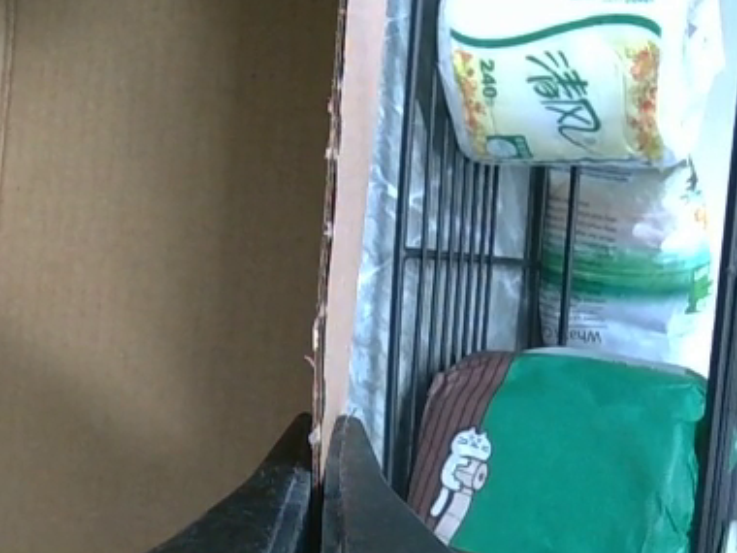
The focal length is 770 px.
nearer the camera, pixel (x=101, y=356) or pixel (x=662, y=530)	Pixel (x=101, y=356)
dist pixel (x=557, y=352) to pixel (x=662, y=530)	10.1 centimetres
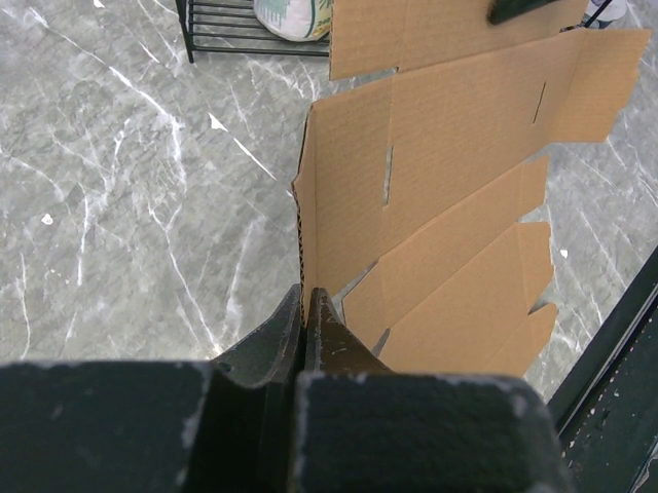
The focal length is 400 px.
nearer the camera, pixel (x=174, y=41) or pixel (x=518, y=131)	Pixel (x=518, y=131)
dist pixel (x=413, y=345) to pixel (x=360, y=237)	10.5 centimetres
